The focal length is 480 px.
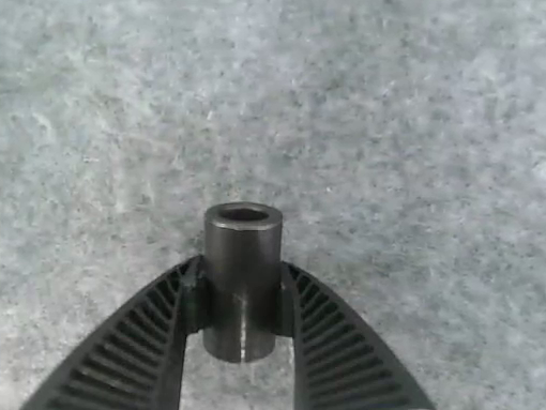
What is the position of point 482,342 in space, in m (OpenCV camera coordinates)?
(0.059, 0.039, 0.139)

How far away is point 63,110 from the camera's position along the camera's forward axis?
14.4 cm

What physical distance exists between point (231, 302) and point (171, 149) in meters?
0.05

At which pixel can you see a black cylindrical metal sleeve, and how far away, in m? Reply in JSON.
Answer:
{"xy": [242, 297], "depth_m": 0.117}

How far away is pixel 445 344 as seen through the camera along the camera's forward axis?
13.9 centimetres

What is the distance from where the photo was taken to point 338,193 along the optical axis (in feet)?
0.46

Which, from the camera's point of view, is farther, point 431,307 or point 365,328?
point 431,307

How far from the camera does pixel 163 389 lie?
0.291 ft

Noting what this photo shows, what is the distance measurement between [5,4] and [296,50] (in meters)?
0.09

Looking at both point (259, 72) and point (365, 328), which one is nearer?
point (365, 328)

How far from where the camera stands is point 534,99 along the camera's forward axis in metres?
0.14

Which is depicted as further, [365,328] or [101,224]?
[101,224]

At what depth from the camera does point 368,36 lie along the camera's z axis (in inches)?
5.57

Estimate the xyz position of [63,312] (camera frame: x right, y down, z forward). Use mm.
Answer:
(-62, 32, 143)

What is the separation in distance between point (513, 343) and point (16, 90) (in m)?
0.16

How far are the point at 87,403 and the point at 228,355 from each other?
45 mm

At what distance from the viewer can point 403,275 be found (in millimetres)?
140

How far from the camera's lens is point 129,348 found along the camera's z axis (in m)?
0.10
